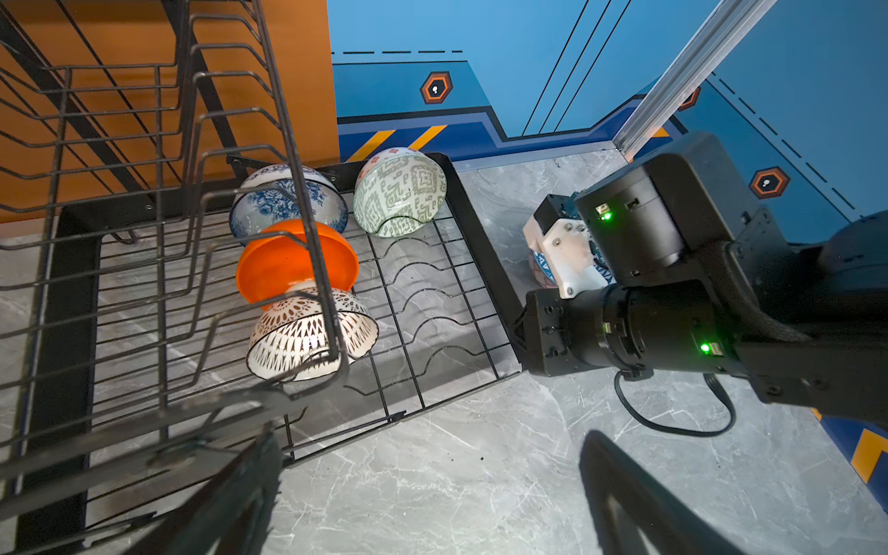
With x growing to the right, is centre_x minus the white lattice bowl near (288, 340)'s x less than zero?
no
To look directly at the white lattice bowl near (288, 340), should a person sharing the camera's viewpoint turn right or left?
left
